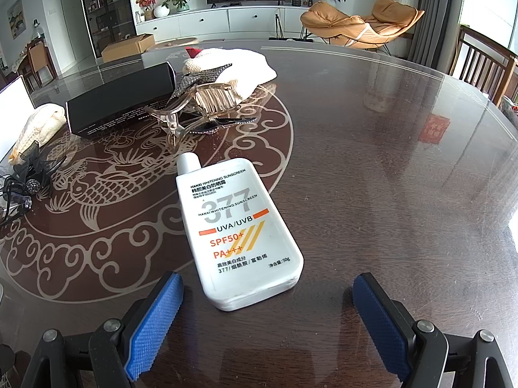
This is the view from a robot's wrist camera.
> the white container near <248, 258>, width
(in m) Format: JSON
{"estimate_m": 0.048}
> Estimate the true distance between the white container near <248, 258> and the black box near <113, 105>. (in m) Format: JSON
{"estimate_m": 0.170}
